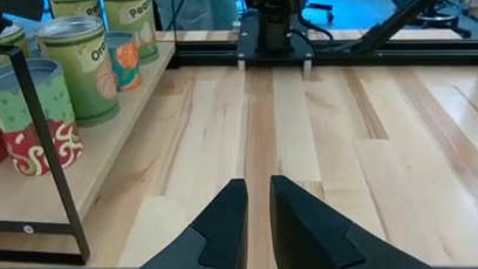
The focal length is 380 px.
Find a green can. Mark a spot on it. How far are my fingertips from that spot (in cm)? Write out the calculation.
Where the fingertips would meet: pixel (255, 193), depth: about 11.0 cm
Green can: pixel (72, 35), depth: about 35.3 cm
Forward = object depth - fingertip depth = 35.3 - 11.0 = 24.3 cm
Right of the fingertips: about -14.9 cm
Down from the fingertips: about -10.4 cm
Distance = sqrt(forward^2 + right^2 + down^2) = sqrt(24.3^2 + (-14.9)^2 + (-10.4)^2) = 30.3 cm
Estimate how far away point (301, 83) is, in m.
0.575
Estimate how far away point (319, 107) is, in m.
0.513
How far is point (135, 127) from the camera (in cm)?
48.3
